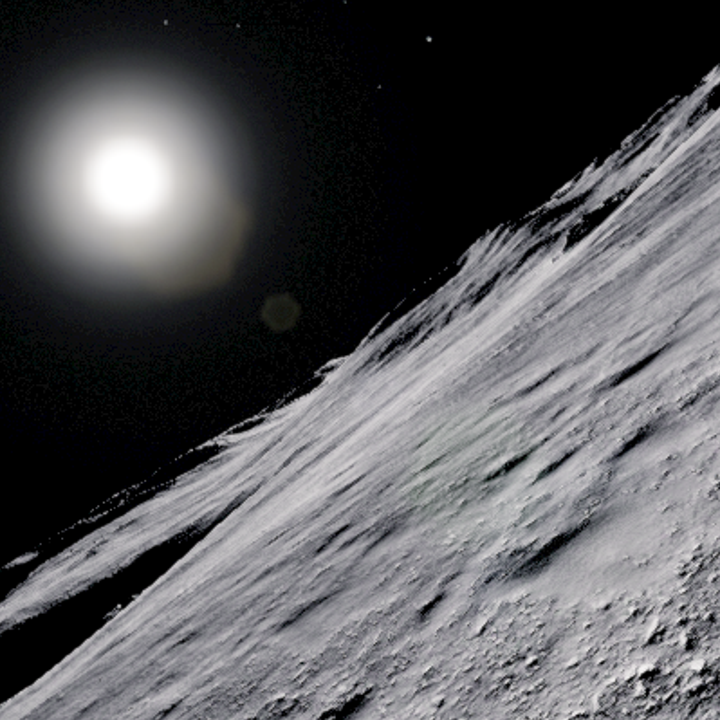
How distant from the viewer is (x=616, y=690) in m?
3.37

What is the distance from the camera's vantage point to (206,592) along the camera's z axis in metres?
13.8

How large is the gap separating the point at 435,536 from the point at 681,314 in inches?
207

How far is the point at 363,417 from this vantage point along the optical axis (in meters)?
66.2

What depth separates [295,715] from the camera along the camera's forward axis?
5.60 meters

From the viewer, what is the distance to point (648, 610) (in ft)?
12.4

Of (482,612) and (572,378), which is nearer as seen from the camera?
(482,612)

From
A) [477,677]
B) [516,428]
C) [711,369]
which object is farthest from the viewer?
[516,428]

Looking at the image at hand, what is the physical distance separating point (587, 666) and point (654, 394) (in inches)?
165

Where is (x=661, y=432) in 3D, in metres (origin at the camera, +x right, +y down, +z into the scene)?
(2.98, 0.72, 5.99)

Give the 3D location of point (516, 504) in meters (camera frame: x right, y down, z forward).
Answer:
(1.78, 1.67, 6.83)

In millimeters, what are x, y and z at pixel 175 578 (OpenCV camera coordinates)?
(-16407, 19338, 50471)

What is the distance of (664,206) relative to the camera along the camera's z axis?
954 inches

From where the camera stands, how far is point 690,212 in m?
18.7

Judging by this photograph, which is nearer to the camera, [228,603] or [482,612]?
[482,612]

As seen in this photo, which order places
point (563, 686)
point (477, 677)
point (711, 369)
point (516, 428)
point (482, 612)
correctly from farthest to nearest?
point (516, 428), point (711, 369), point (482, 612), point (477, 677), point (563, 686)

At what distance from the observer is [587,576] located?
4553mm

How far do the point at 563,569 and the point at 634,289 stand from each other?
34.6ft

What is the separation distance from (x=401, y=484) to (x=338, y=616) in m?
4.19

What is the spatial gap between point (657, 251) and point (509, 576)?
13.7 meters

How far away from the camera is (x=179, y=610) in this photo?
545 inches

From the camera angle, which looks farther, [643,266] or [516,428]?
[643,266]

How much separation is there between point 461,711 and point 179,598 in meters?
14.1
